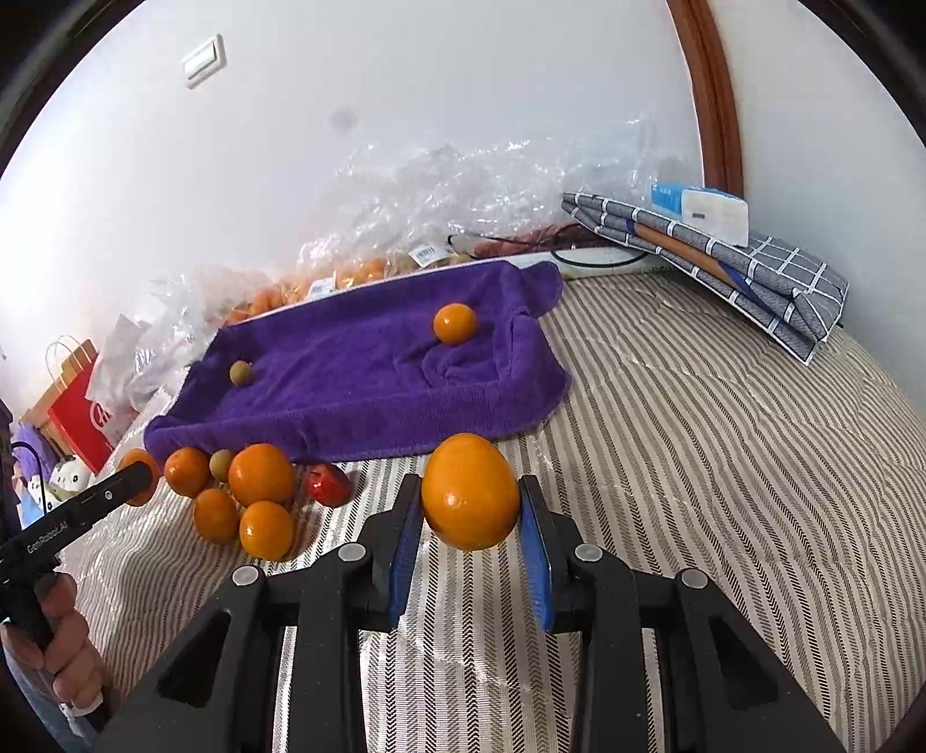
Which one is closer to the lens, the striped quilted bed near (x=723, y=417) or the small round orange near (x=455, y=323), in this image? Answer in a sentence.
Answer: In the comparison between the striped quilted bed near (x=723, y=417) and the small round orange near (x=455, y=323), the closer to the camera is the striped quilted bed.
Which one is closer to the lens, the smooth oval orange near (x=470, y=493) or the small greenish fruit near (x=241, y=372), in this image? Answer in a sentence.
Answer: In the comparison between the smooth oval orange near (x=470, y=493) and the small greenish fruit near (x=241, y=372), the closer to the camera is the smooth oval orange.
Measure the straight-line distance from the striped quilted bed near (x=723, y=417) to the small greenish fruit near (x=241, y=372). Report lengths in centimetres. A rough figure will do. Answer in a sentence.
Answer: The distance from the striped quilted bed near (x=723, y=417) to the small greenish fruit near (x=241, y=372) is 41 centimetres.
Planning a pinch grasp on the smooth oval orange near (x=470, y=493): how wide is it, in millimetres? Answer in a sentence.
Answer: For the smooth oval orange near (x=470, y=493), the width is 30 millimetres.
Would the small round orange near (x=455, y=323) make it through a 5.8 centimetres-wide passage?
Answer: yep
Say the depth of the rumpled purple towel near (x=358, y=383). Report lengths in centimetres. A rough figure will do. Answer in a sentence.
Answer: In camera coordinates, the rumpled purple towel near (x=358, y=383) has a depth of 27 centimetres.
